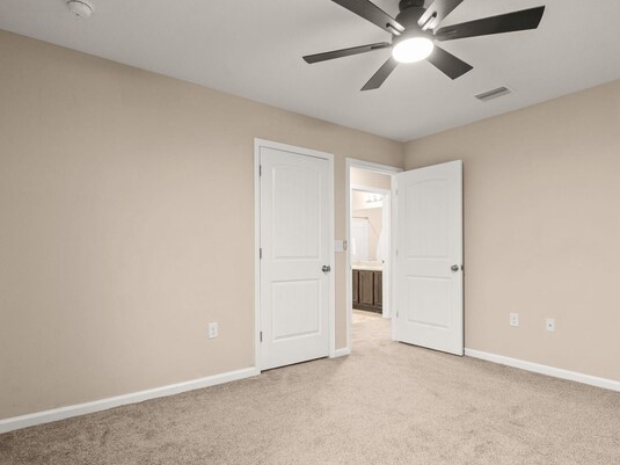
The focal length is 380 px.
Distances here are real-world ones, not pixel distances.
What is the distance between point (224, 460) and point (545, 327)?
2991mm

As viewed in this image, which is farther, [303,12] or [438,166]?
[438,166]

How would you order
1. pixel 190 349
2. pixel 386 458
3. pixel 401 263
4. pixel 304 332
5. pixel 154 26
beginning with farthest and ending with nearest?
pixel 401 263 > pixel 304 332 > pixel 190 349 > pixel 154 26 > pixel 386 458

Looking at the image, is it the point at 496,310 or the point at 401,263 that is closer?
the point at 496,310

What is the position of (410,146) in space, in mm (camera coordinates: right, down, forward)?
(1242, -1052, 4785)

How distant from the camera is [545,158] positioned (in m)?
3.52

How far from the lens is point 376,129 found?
14.1 ft

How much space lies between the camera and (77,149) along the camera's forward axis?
259 cm

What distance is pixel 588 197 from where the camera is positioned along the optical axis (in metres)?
3.24

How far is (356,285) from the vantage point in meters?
7.11

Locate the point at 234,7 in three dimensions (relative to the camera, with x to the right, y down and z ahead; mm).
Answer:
(-421, -1251, 2180)

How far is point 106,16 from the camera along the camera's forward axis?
7.43ft

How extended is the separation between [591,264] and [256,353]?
115 inches

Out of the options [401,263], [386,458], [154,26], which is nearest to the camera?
[386,458]

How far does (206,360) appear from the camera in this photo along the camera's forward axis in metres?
3.09

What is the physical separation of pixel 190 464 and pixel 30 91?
245 centimetres

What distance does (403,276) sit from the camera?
14.9 ft

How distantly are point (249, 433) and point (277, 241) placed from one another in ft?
5.70

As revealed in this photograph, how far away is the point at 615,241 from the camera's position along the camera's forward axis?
3.06 meters

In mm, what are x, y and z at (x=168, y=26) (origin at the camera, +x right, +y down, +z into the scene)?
(-855, -1244, 2355)

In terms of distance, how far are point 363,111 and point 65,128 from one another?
8.22ft

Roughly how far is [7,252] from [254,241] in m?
1.75
